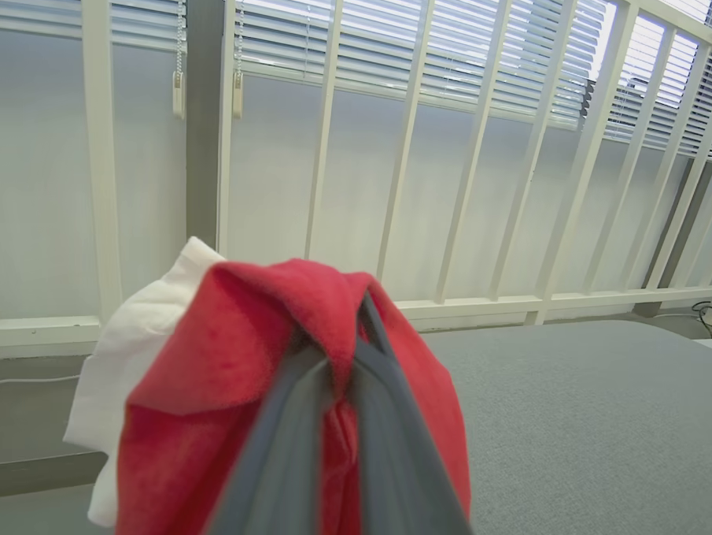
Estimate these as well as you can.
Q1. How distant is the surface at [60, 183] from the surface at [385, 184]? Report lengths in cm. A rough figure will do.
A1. 81 centimetres

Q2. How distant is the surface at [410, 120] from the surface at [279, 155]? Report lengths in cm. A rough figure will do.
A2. 35 centimetres

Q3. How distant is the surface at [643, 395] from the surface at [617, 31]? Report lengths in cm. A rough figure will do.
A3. 99 centimetres

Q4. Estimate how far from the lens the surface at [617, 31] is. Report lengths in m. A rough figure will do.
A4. 1.03 metres

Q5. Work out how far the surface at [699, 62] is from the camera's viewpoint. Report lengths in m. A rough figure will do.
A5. 1.22 metres

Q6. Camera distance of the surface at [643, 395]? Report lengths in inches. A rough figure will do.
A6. 20 inches

